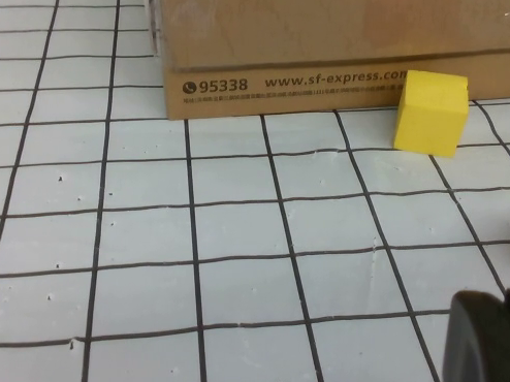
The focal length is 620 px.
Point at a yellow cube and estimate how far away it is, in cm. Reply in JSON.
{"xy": [433, 116], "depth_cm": 35.7}
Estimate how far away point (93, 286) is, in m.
0.292
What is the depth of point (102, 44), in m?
0.461
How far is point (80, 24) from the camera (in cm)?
48.5
